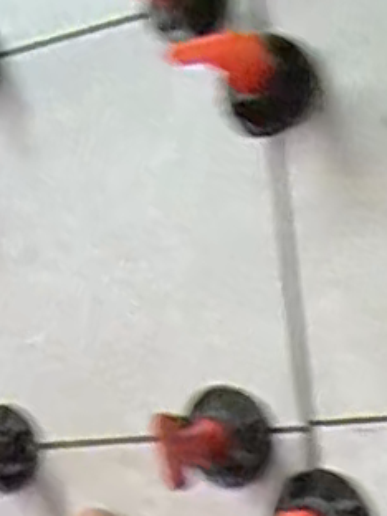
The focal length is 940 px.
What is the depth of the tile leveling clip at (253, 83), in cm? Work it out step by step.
Edge pixels: (169, 61), (312, 61)
Actual size ≈ 4.5 cm
Size in pixels = 312 - 169 = 143 px
Distance from the camera = focal length × actual size / size in pixels = 940 × 4.5 / 143 = 29.6 cm
